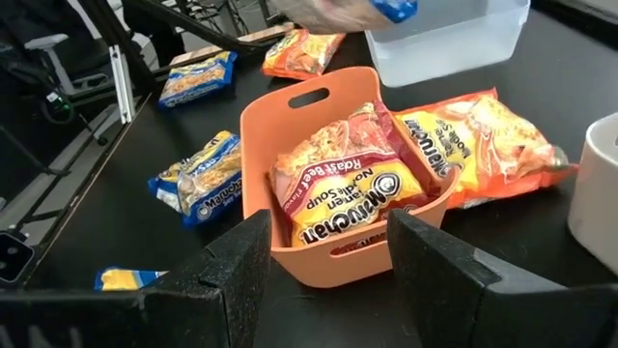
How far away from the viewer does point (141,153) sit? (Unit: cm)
48.2 cm.
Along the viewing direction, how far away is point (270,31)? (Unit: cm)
70.3 cm.
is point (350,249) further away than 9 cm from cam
Yes.
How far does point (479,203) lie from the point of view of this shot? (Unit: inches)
9.8 in.
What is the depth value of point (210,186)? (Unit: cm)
32.0 cm.
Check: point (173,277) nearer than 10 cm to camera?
Yes.
